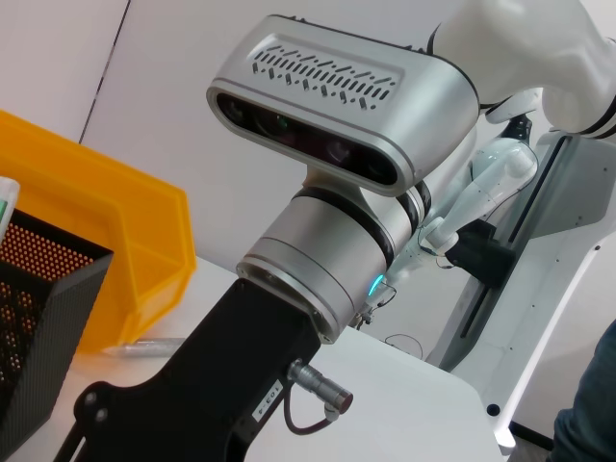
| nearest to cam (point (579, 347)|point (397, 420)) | point (397, 420) |
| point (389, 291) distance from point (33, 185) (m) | 1.64 |
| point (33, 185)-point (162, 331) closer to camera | point (33, 185) |
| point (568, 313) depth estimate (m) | 2.67 |
